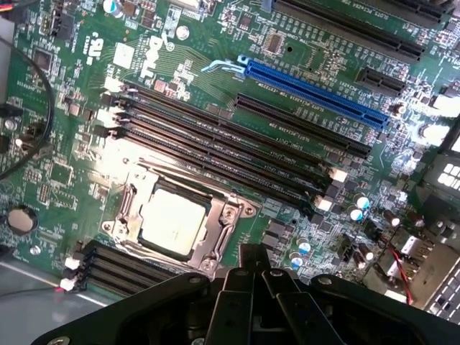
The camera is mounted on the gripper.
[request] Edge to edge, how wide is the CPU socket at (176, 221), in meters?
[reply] 0.082 m
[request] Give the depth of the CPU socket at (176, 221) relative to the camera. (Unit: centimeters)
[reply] 20.0 cm
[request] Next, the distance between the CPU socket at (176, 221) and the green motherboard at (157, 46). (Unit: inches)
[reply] 4.6 in
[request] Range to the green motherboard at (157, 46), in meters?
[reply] 0.177 m
